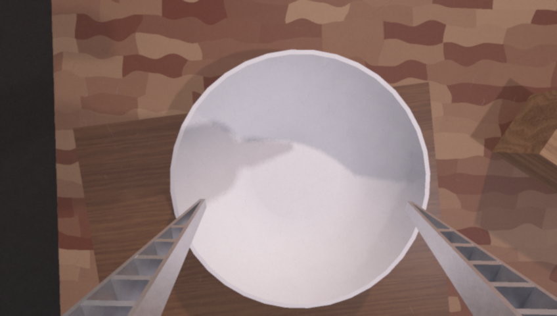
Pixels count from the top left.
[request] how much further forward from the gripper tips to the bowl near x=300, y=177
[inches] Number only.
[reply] 3.4
